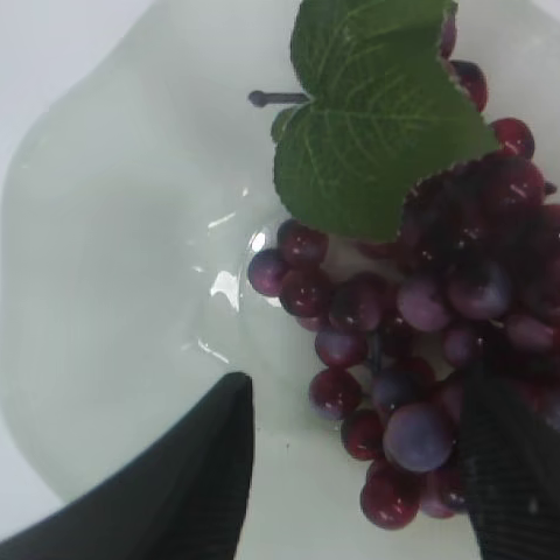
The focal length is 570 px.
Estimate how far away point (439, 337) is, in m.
0.179
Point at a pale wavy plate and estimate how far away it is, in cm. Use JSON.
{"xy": [139, 203], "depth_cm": 19.9}
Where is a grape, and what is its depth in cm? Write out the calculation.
Pixel: (419, 440)
Edge pixels: (418, 404), (418, 473)
Span in pixels = 473 - 404 = 69 px
Real span ≈ 1.9 cm
Distance = focal length · real span / span in pixels = 570 · 1.9 / 69 = 15.7 cm
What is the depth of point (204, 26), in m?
0.171
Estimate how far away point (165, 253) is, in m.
0.211
